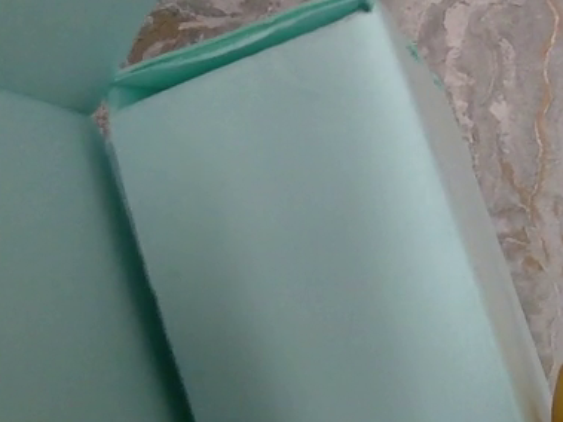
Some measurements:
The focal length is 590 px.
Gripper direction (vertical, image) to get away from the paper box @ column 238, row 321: down.
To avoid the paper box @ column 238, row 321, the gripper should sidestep right.
